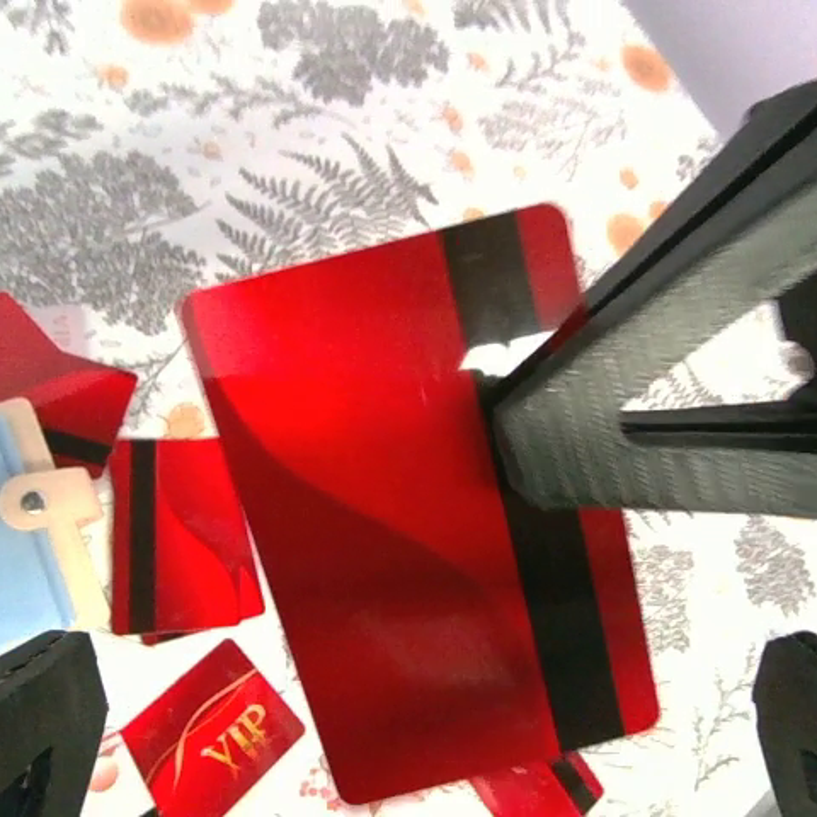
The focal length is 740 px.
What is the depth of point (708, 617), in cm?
41.1
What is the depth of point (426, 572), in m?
0.108
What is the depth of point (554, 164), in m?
0.500
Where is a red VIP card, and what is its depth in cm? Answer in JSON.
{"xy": [453, 594], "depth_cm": 10.9}
